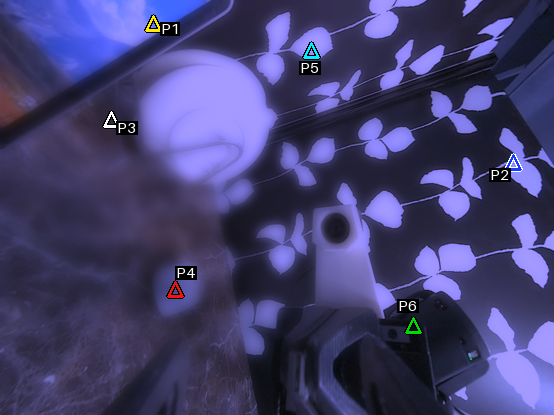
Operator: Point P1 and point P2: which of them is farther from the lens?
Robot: point P2
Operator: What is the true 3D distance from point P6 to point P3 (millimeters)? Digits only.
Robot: 407
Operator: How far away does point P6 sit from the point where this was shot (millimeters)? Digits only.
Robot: 158
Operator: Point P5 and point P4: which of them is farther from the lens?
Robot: point P5
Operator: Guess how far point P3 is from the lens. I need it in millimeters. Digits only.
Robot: 347
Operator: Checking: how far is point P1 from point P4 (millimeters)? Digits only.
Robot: 279
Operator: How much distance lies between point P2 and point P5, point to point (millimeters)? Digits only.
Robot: 632
